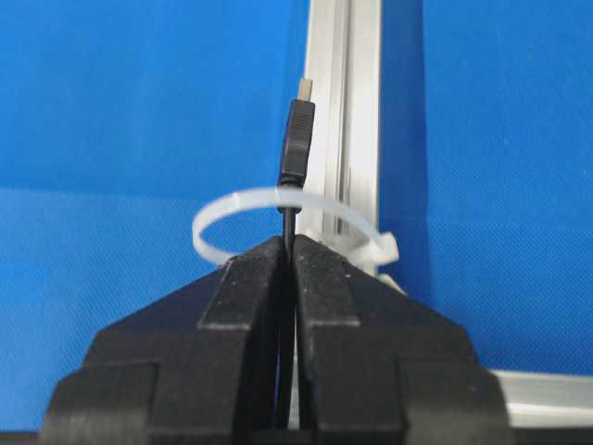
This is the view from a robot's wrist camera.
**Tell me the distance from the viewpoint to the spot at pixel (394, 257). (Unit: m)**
0.185

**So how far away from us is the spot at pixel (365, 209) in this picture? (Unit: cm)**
20.7

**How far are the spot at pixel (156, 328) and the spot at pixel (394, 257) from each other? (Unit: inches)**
4.6

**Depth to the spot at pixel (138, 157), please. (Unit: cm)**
24.9

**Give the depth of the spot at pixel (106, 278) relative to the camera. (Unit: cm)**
22.5

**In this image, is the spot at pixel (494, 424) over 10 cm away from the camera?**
no

